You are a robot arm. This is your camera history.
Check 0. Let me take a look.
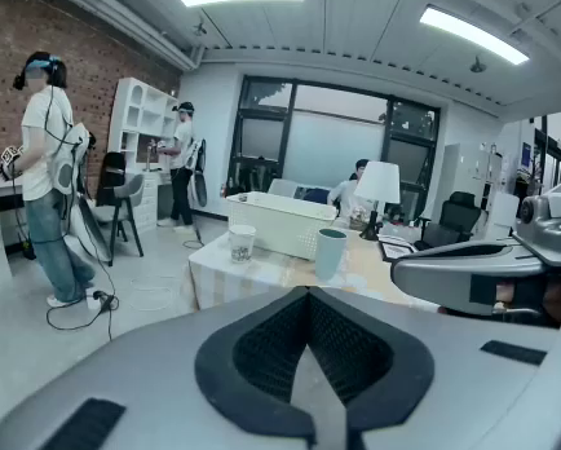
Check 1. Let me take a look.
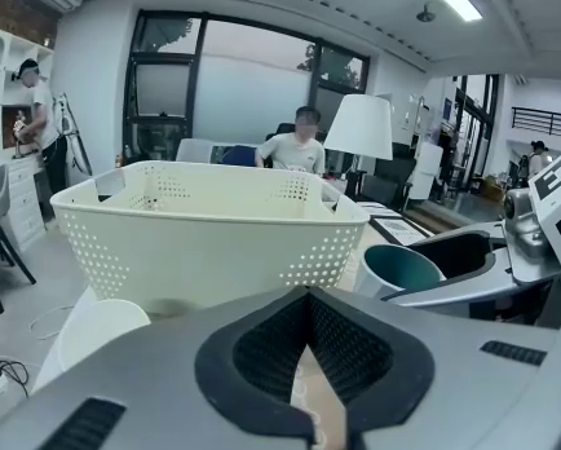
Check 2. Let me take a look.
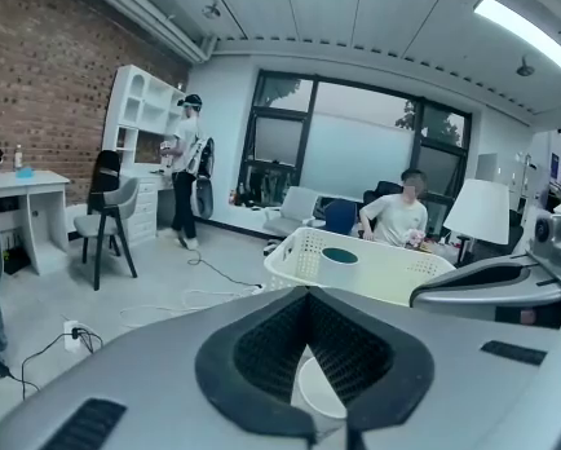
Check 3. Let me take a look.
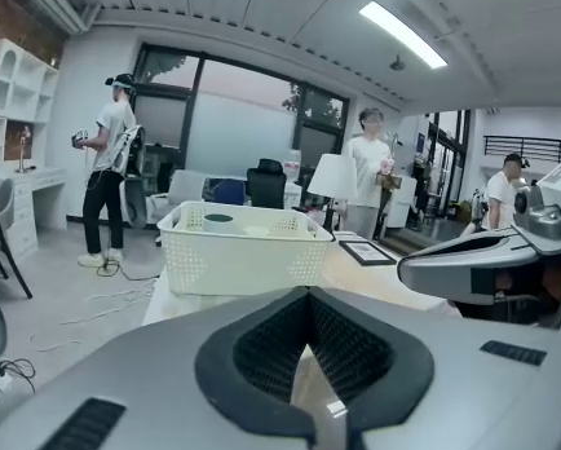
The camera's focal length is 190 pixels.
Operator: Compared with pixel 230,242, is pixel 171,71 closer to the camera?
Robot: nope
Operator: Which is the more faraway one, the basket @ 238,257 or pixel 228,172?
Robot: Pixel 228,172 is farther.
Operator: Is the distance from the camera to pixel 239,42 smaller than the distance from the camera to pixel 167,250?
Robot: nope
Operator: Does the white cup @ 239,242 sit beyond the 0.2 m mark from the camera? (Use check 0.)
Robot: yep
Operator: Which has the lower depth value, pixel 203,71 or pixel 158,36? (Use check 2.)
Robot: The closer one is pixel 158,36.
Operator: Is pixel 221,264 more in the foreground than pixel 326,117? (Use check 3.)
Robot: yep
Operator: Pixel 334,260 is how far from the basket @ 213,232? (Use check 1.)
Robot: 0.13 m
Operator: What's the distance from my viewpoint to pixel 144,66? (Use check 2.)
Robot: Somewhere near 1.76 m.
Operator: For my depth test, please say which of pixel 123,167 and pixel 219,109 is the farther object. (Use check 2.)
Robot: Pixel 219,109.
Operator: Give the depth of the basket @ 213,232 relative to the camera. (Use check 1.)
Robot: Its depth is about 0.17 m.
